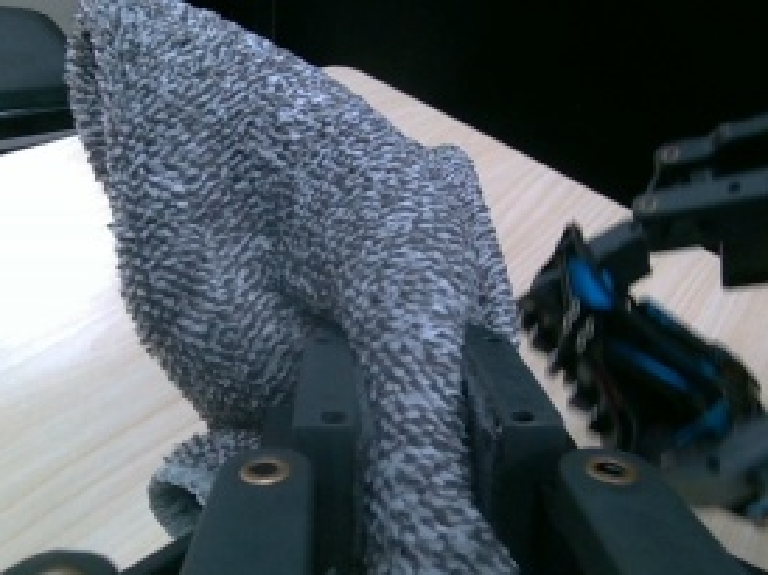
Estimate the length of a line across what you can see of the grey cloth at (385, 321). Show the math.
Real size ≈ 6.5 cm
Edge pixels: (164, 365), (508, 297)
Size in the image = √((508 − 164)² + (365 − 297)²) = 351 px
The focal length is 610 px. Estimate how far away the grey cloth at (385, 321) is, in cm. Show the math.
Distance = focal length × real size ÷ size in the image = 610 × 6.5 ÷ 351 = 11.3 cm
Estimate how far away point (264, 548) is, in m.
0.058
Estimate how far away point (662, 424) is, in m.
0.154
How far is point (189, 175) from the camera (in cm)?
10.7
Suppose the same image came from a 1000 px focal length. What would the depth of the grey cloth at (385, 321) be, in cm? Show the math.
Distance = focal length × real size ÷ size in the image = 1000 × 6.5 ÷ 351 = 18.5 cm
